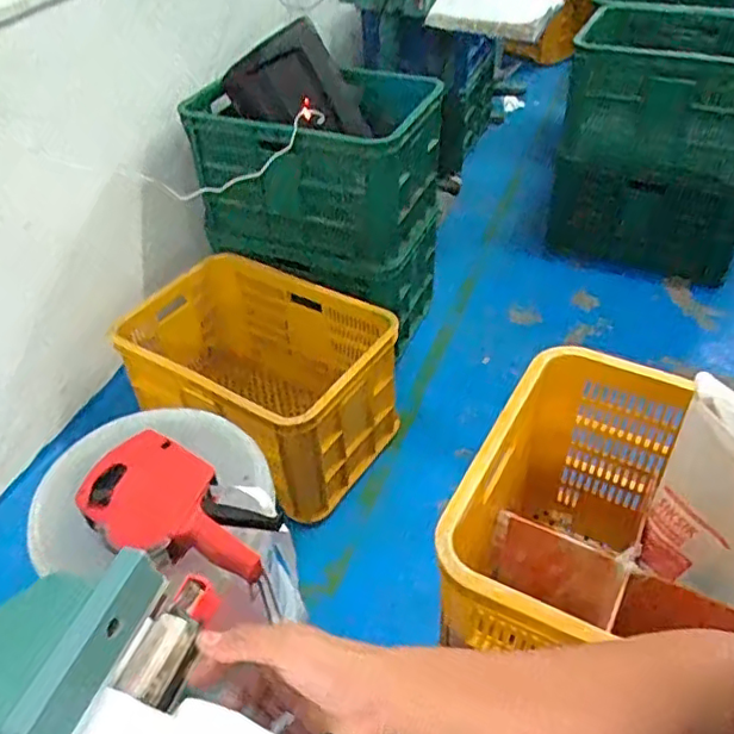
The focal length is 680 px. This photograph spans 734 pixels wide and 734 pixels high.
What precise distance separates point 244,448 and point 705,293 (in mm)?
1468

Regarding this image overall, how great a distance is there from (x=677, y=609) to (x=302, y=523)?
2.562ft

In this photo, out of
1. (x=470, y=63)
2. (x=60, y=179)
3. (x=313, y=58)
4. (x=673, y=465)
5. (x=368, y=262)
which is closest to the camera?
(x=673, y=465)

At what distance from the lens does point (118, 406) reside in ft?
4.660

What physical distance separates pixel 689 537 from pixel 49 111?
1608mm

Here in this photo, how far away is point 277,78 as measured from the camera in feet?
4.397

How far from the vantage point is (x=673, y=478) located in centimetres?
78.9

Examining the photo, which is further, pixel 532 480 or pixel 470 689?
pixel 532 480

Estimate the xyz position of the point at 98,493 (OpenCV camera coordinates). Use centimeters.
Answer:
(-28.4, 13.4, 71.5)

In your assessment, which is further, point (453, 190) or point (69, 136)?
point (453, 190)

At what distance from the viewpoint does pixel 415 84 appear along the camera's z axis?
1669mm

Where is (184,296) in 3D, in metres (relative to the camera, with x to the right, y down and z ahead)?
(-0.413, -0.160, 1.530)

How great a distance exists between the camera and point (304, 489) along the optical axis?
1302 millimetres

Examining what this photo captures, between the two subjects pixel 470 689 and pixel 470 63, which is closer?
pixel 470 689

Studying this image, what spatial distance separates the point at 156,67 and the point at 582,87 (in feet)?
3.493

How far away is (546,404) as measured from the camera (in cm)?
91.3

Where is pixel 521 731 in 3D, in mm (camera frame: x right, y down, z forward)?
(86, 203, 378)

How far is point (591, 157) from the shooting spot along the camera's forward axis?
191.8 centimetres

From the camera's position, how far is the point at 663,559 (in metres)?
0.811

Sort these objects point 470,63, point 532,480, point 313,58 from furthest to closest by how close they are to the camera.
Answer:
1. point 470,63
2. point 313,58
3. point 532,480

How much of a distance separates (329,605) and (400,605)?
0.475 ft

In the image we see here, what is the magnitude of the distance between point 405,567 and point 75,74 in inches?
53.33

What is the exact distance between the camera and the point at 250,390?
5.354 ft
